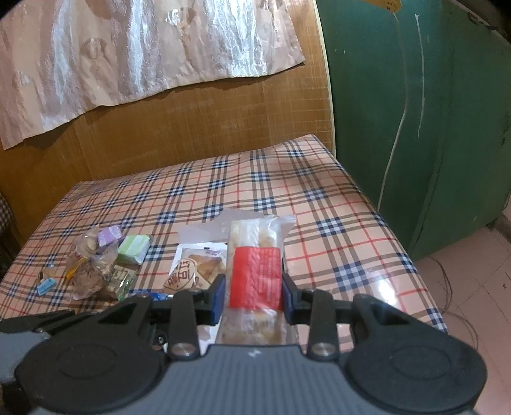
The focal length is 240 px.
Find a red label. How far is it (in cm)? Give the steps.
Pixel: (256, 284)
Edge pixels: (232, 278), (281, 279)
Apparent size = √((281 - 232)² + (279 - 278)²) = 49 px
Real size ≈ 2.5 cm
Distance = focal length × real size / apparent size = 240 × 2.5 / 49 = 12.2 cm
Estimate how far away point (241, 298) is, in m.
0.118
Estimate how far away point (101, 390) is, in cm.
3.6
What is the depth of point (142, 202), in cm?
54.9
